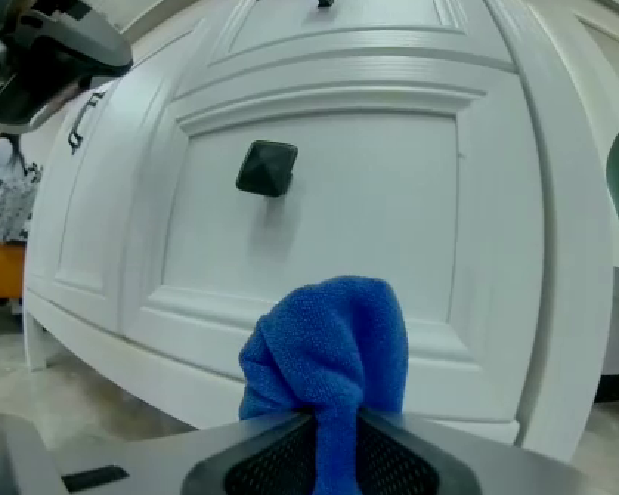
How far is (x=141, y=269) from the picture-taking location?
163mm

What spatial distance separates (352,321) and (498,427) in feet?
0.337

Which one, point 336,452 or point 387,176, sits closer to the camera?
point 336,452

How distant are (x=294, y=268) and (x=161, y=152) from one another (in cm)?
16.6

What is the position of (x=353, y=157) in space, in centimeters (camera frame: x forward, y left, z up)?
(12.7, -2.4, 5.2)

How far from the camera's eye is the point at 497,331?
8.1 cm

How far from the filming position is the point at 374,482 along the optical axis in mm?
58

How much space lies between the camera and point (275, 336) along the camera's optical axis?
95 mm

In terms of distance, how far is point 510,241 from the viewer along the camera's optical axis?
88mm

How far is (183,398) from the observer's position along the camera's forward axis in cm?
12.8

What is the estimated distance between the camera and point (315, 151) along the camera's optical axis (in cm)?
13.6

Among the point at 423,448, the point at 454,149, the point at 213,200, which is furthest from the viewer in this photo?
the point at 213,200

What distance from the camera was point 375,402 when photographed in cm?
8.3

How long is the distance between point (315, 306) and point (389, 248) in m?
0.048

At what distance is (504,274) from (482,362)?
1.82 inches

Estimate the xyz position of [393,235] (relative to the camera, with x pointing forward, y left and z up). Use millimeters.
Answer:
(111, -43, 7)

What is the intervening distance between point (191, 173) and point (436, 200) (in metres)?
0.169

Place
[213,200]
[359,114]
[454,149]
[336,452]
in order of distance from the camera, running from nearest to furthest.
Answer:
[336,452]
[454,149]
[359,114]
[213,200]

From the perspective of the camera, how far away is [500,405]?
71 millimetres

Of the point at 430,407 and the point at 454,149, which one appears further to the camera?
the point at 454,149

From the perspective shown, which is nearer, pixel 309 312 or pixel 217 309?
pixel 309 312

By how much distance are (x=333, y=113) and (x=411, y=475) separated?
0.184 metres

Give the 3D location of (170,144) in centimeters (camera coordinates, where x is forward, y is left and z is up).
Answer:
(18.0, 11.9, 9.3)
